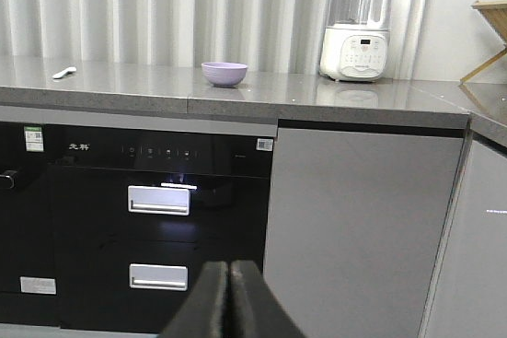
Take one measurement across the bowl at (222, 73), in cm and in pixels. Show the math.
Real span ≈ 11.5 cm
Endpoints: (204, 72), (244, 76)
Apparent span = √((244 - 204)² + (76 - 72)²) = 40 px
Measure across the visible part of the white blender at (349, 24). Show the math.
Real span ≈ 19.6 cm
Endpoints: (327, 22), (388, 29)
Apparent span = √((388 - 327)² + (29 - 22)²) = 61 px
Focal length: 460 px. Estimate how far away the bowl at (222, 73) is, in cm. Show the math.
Distance from the camera = focal length × real span / apparent span = 460 × 11.5 / 40 = 132.2 cm
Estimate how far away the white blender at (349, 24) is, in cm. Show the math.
Distance from the camera = focal length × real span / apparent span = 460 × 19.6 / 61 = 147.8 cm
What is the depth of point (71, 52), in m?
1.706
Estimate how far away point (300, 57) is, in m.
1.673
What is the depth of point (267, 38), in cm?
166.1
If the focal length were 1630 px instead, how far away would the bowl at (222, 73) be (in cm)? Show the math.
Distance from the camera = focal length × real span / apparent span = 1630 × 11.5 / 40 = 468.6 cm
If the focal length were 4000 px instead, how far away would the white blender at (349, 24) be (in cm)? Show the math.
Distance from the camera = focal length × real span / apparent span = 4000 × 19.6 / 61 = 1285.2 cm
